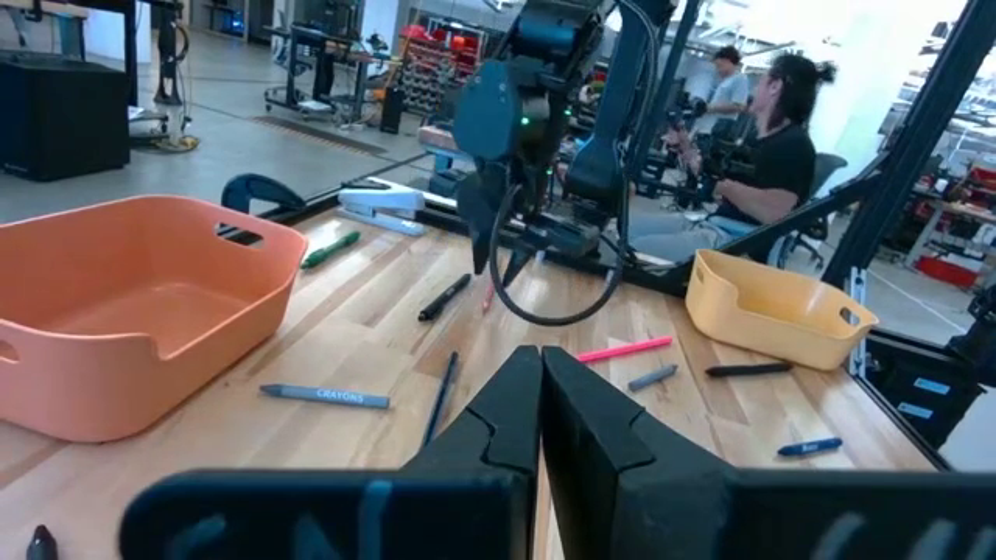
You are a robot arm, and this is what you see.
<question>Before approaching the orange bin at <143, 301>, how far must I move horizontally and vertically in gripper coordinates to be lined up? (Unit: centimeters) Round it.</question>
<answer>left by 30cm; down by 9cm</answer>
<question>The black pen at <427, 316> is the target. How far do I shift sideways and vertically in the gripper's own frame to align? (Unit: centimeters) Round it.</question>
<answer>left by 8cm; down by 14cm</answer>
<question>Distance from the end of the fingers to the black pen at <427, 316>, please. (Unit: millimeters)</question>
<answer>399mm</answer>
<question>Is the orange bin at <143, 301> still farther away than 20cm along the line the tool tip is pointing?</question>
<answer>yes</answer>
